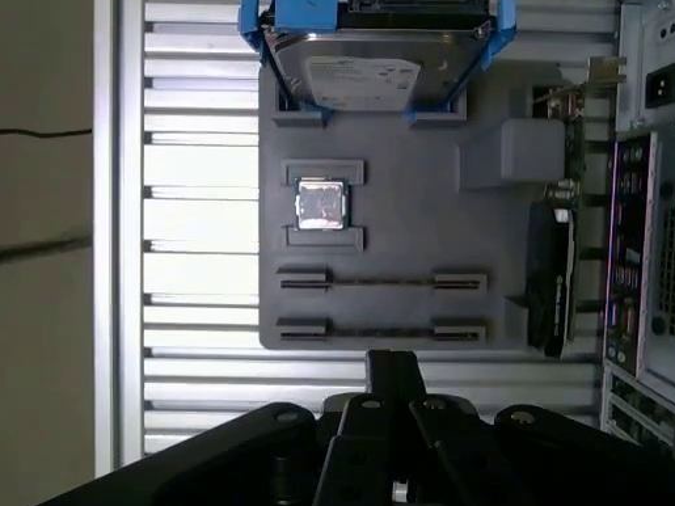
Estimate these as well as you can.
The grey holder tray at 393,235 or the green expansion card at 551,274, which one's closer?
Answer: the green expansion card
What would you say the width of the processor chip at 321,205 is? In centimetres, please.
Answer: 3.5 centimetres
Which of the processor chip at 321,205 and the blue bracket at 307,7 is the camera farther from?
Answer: the processor chip
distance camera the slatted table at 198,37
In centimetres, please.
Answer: 37.1 centimetres
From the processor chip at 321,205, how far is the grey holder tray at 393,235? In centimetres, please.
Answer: 5.6 centimetres
